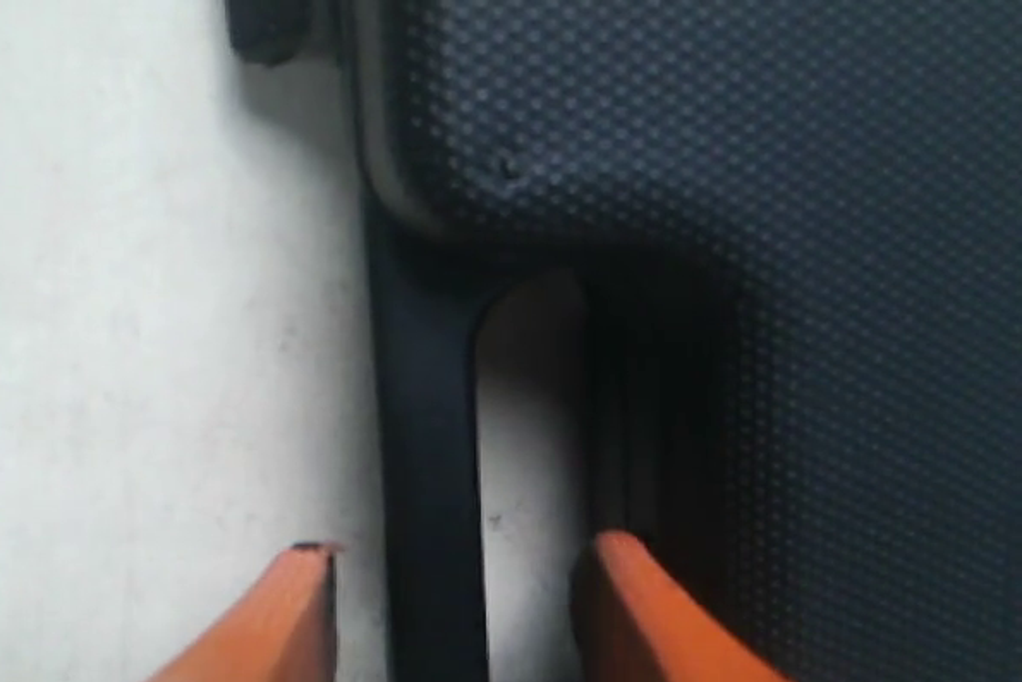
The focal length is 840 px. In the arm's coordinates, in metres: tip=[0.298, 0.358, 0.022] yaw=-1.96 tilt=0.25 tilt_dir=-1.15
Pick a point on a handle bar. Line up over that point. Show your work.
Handle bar: at (428, 430)
Going straight down, the gripper lands at: (464, 598)
Error right in the picture ≈ -0.005 m
Error up in the picture ≈ 0.025 m
Picture right, in the arm's axes = (cos(yaw), sin(yaw)) = (cos(-1.96), sin(-1.96)) = (-0.379, -0.925)
Picture up, in the arm's axes = (-sin(yaw), cos(yaw)) = (0.925, -0.379)
Move = error right × picture right + error up × picture up = -0.005 × (-0.379, -0.925) + 0.025 × (0.925, -0.379) = (0.025, -0.005) m
New position = tip + move = (0.298, 0.358) + (0.025, -0.005) = (0.323, 0.353) m
Length of the move = √(0.025² + (-0.005)²) = 0.025 m
Lined up before the move (within 0.02 m)? 0.025 ≥ 0.02, so no
